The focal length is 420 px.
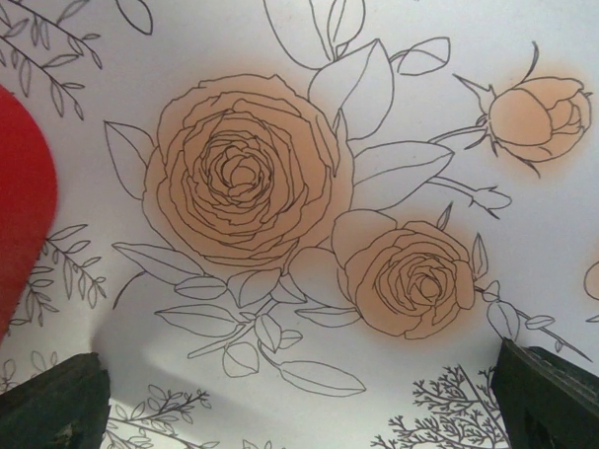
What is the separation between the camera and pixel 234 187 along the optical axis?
85 mm

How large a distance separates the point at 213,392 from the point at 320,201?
0.170ft

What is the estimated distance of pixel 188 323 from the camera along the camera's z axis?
9.4 cm

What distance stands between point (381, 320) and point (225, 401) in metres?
0.042

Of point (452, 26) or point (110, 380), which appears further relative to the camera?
point (110, 380)

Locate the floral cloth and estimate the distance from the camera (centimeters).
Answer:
(301, 399), 9.9 centimeters

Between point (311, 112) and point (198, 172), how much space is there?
0.98 inches

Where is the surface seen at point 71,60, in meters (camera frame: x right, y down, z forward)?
(-0.042, -0.030, 0.078)

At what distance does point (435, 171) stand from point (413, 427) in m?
0.062

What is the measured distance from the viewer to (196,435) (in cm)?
10.3

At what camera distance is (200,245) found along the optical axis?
0.290 feet

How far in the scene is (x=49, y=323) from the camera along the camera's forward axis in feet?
0.310

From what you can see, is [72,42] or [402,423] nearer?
[72,42]

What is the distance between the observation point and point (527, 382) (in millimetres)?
87

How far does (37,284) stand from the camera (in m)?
0.092

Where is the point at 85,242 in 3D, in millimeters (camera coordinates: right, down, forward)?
(-45, 4, 89)

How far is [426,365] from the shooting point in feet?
0.313

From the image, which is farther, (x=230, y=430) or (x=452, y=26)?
(x=230, y=430)
